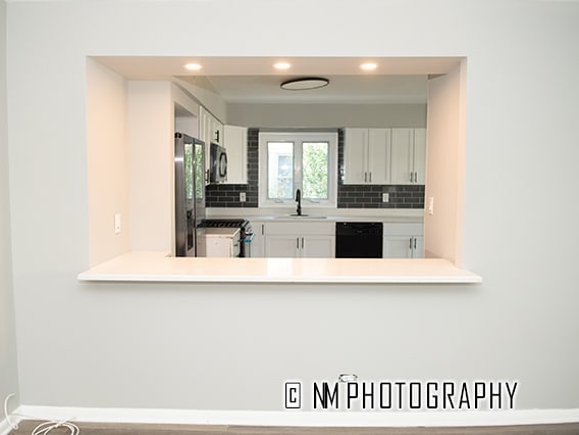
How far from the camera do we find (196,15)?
2.44 metres

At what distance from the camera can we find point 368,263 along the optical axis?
2712 millimetres

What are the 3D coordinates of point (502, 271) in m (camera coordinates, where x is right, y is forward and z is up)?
(1.19, 2.57, -0.30)

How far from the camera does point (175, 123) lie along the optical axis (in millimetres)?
4116

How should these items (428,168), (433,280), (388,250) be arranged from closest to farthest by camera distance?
(433,280), (428,168), (388,250)

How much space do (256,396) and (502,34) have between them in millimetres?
2414

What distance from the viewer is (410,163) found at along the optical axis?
240 inches

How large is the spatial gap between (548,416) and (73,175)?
300 centimetres

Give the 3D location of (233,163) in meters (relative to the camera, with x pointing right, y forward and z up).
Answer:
(-0.74, 6.04, 0.72)

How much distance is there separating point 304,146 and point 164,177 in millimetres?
3537

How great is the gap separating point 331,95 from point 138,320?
4.43 meters

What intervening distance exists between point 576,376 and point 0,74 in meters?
3.59

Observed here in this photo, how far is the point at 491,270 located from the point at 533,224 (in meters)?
0.34

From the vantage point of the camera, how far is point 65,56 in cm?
244

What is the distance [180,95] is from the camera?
136 inches

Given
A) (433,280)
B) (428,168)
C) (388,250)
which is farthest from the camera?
(388,250)

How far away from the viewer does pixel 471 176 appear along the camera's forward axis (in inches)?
99.6

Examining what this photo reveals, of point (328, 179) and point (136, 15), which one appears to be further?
point (328, 179)

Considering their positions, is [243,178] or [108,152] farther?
[243,178]

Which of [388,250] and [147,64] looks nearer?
[147,64]

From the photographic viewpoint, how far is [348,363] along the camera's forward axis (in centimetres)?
256

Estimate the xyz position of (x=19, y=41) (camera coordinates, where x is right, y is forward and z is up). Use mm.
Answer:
(-1456, 2410, 950)

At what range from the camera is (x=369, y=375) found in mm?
2561
